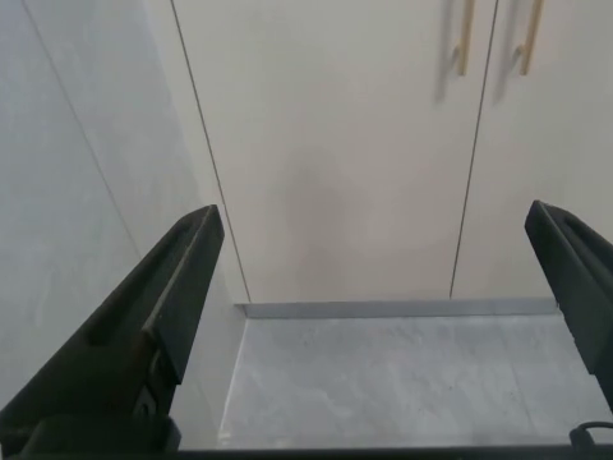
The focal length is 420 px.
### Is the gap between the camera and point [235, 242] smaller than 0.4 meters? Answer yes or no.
No

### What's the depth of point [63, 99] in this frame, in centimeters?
42.3 centimeters

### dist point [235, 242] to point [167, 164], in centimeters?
20.5 centimeters

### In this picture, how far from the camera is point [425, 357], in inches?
32.8 inches

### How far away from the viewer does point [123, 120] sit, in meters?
0.509 meters

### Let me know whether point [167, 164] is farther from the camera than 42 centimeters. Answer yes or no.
Yes

